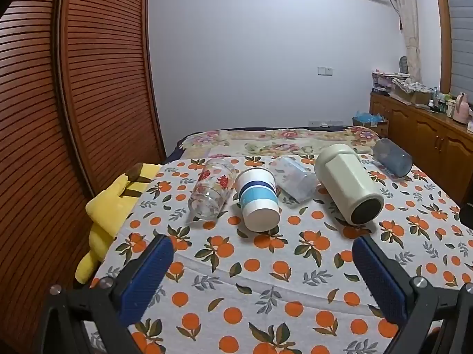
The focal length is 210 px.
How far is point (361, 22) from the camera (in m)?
1.732
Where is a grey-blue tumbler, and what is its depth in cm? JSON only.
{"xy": [392, 157], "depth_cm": 43.8}
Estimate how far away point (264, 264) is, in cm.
26.3
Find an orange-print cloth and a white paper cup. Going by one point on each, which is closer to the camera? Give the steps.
Orange-print cloth: at (266, 309), depth ~ 20.6 cm
White paper cup: at (258, 200), depth ~ 29.9 cm
Depths: 20.6 < 29.9
Closer to the camera: orange-print cloth
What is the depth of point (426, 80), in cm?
159.6
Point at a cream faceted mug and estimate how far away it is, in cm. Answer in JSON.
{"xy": [349, 184], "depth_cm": 30.8}
